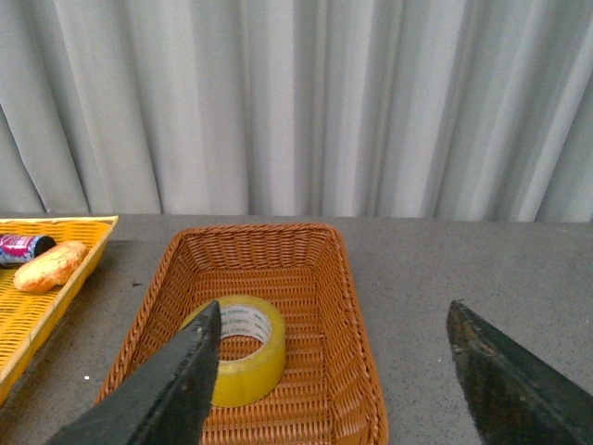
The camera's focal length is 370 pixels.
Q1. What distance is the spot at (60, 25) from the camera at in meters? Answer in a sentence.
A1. The spot at (60, 25) sits about 0.544 m away.

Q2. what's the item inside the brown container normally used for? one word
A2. Sticking

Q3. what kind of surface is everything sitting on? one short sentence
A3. Everything is on a grey speckled surface.

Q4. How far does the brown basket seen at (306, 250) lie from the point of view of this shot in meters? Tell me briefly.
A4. Roughly 0.561 m.

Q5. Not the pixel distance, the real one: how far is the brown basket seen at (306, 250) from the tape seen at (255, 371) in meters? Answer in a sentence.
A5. It comes to 0.245 m.

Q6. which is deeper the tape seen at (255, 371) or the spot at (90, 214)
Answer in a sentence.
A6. I'd go with the spot at (90, 214).

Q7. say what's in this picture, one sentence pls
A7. A brown open container holds a roll of yellow tape, with part of a yellow tray at the left holding a bread-like item and a dark purple cylindrical object.

